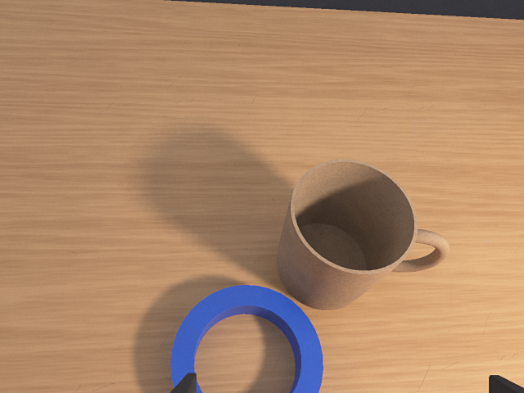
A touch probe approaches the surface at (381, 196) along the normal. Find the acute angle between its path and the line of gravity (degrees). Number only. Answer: 88
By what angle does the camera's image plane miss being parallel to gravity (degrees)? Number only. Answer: 59
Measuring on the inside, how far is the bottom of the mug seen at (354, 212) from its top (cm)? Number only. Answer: 9
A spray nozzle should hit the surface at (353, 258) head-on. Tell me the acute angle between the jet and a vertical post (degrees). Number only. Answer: 0
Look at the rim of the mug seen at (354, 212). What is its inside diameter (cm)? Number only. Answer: 8
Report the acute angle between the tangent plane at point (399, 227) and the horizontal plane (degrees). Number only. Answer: 88
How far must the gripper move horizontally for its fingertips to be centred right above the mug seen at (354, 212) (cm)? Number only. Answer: 13
